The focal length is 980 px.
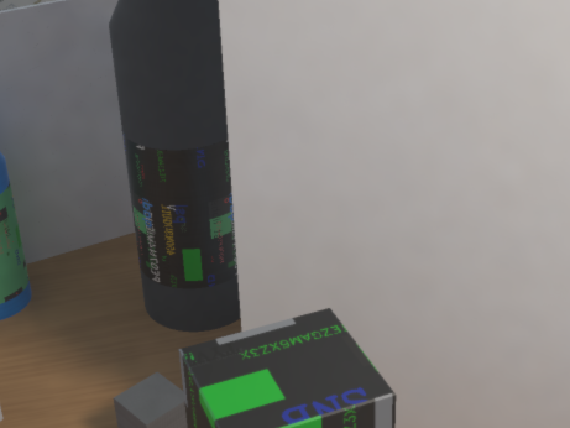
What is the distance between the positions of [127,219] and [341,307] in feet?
1.13

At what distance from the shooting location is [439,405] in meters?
0.59

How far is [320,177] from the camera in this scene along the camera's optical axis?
52.2cm

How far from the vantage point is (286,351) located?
1.354ft

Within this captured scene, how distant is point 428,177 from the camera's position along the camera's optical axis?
0.51 m

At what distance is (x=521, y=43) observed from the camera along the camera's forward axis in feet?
1.53

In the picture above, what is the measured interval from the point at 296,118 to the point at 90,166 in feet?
1.16

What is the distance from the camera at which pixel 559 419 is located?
0.58 m

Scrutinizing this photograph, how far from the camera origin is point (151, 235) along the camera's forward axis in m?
0.71

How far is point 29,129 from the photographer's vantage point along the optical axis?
77.6 cm

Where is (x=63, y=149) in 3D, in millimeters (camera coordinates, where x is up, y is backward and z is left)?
(53, -798, 182)

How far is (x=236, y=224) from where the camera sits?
546 millimetres

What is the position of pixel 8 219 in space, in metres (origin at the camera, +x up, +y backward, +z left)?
(-0.004, -0.735, 0.209)

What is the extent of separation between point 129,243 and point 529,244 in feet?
1.39

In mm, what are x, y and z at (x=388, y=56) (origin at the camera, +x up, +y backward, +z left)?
(78, -481, -51)
